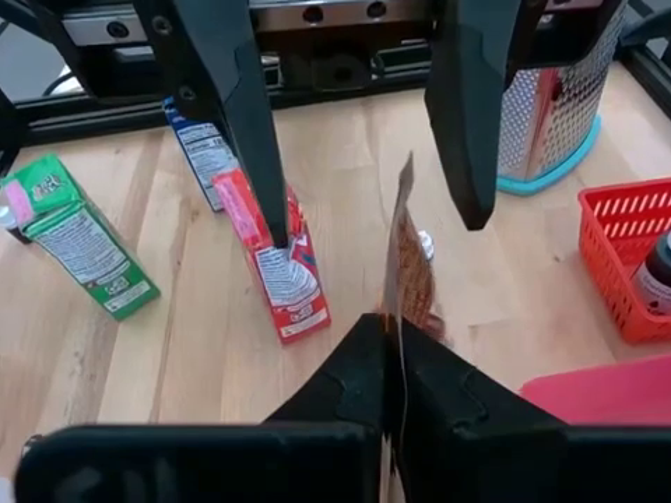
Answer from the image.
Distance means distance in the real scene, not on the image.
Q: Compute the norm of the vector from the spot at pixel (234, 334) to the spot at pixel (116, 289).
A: 9.8 centimetres.
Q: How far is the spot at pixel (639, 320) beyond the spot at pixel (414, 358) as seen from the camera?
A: 20.3 centimetres.
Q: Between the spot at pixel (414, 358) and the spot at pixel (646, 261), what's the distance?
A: 27.6 centimetres.
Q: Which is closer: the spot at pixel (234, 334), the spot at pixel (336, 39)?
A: The spot at pixel (336, 39).
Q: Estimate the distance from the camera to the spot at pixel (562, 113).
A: 36.9 centimetres.
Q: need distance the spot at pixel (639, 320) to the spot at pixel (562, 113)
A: 17.9 centimetres.
